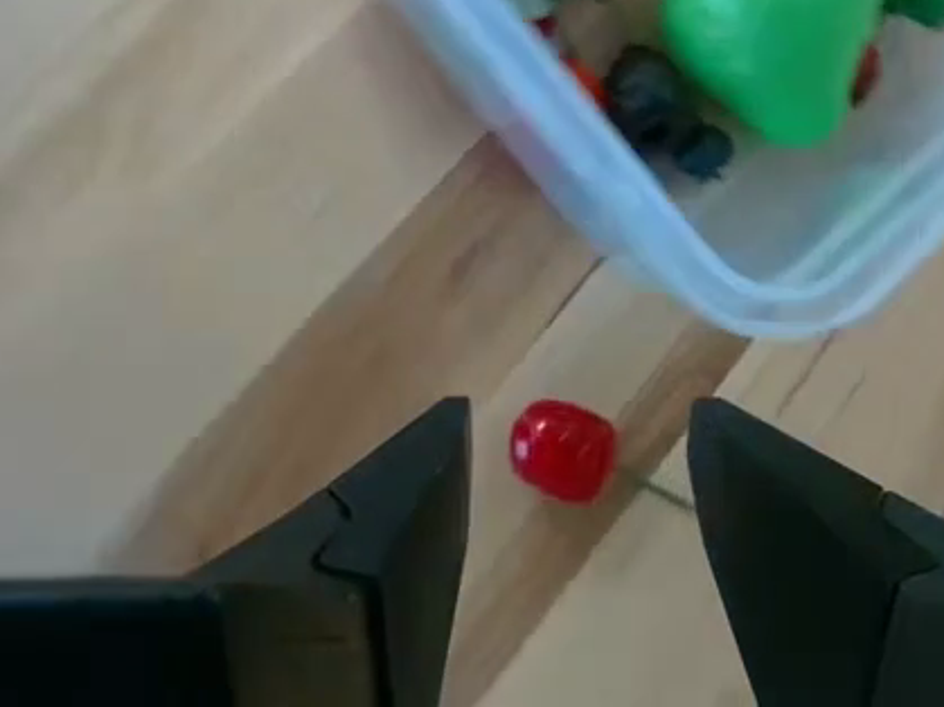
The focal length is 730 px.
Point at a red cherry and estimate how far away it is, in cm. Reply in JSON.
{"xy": [564, 437], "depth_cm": 16.1}
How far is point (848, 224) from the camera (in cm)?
20.8
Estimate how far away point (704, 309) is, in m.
0.128
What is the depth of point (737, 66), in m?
0.166
